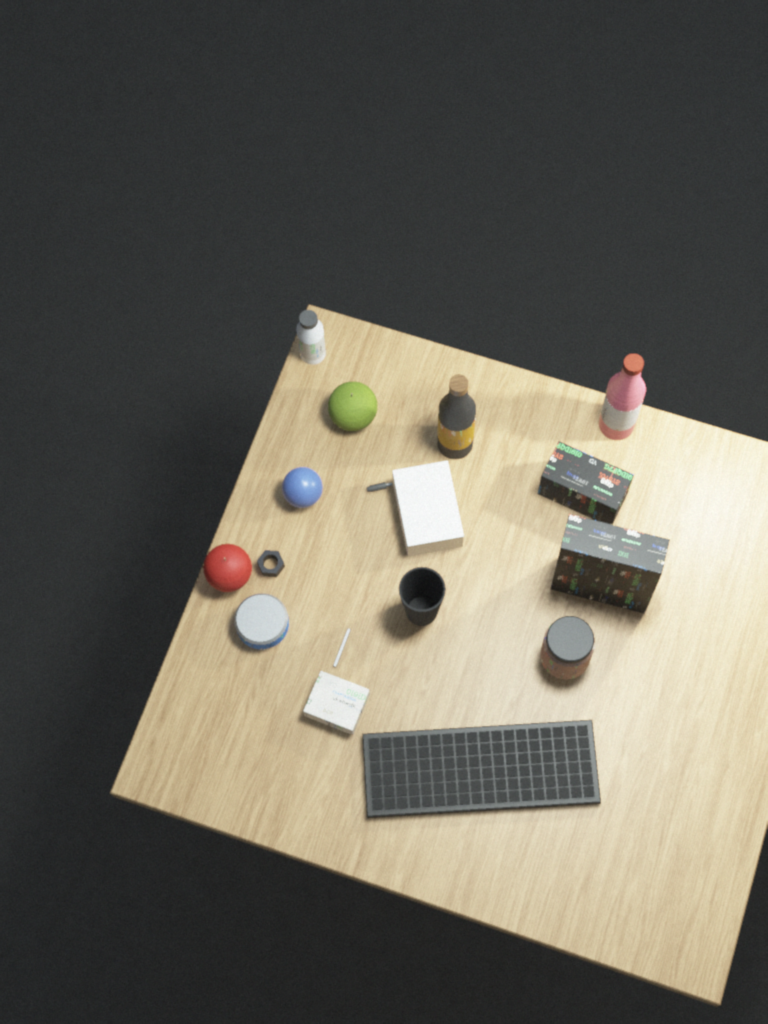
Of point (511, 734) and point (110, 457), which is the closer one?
point (511, 734)

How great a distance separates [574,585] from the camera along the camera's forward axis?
2.614 m

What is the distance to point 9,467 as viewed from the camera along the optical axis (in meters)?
3.639

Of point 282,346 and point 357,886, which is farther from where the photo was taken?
point 282,346

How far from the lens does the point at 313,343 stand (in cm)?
274.4

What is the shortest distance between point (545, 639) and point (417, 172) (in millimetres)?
1680

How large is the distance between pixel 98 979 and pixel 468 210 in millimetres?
1886

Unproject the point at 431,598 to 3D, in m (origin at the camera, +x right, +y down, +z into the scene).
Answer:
(0.076, 0.138, 2.649)

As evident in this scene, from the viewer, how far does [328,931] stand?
3.269 meters

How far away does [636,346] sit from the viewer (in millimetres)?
3721

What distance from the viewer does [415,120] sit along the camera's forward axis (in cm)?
394.7

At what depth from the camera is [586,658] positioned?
8.327ft

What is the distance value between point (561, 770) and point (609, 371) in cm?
137.9

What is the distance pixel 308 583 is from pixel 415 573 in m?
0.198

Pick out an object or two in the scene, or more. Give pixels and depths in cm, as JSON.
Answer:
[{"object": "ball", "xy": [302, 487], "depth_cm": 266.5}]

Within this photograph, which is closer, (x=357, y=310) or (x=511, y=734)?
(x=511, y=734)

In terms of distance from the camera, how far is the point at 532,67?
13.109 feet

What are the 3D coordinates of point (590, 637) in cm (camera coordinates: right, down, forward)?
(31.5, 19.2, 253.2)
